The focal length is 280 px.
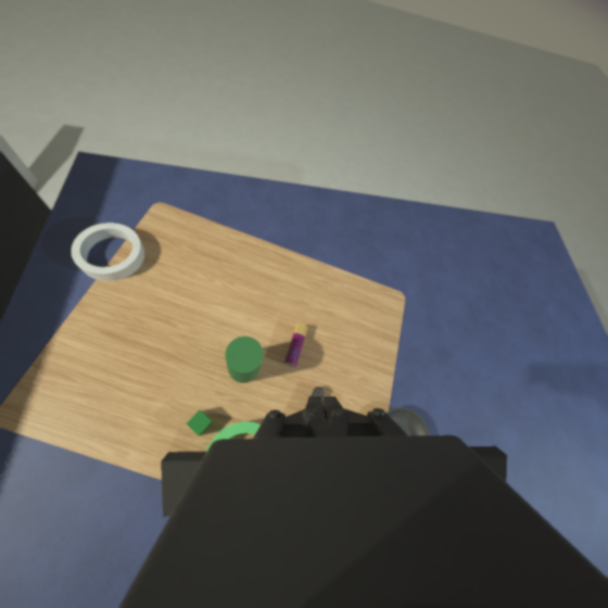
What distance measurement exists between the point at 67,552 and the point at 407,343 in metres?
0.552

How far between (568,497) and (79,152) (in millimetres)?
1079

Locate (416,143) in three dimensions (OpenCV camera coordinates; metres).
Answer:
(0.933, -1.330, 2.361)

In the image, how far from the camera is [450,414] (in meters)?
0.490

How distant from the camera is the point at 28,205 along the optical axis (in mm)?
650

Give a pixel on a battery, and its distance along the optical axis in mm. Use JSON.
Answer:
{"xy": [295, 345], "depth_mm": 462}

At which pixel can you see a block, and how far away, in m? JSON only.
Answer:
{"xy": [199, 422], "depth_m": 0.388}

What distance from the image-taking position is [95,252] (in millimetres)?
483

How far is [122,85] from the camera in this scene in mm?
1966

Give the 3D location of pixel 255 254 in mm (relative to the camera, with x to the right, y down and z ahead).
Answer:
(-92, -94, 542)

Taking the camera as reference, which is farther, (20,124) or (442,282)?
(20,124)

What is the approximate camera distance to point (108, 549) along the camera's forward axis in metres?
0.338

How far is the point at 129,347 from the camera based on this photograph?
1.416 feet

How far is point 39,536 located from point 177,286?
0.351 m

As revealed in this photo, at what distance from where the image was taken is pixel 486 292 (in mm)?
619

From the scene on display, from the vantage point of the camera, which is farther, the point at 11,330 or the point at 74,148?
the point at 74,148

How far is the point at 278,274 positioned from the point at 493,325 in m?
0.453

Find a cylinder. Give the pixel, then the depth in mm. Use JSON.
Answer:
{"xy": [243, 358], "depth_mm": 374}

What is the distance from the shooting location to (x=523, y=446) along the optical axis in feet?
1.614

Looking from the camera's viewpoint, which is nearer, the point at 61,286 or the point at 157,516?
the point at 157,516
